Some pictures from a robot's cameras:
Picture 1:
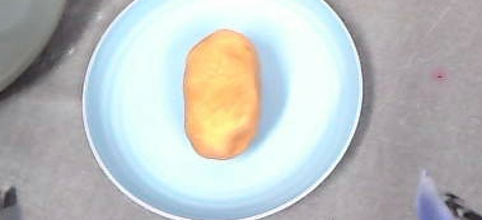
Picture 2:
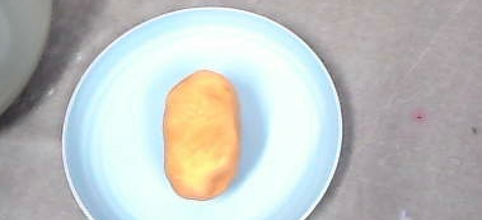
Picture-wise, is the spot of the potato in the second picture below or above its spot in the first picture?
Below.
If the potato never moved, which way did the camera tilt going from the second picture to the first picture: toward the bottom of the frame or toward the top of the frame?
Toward the bottom of the frame.
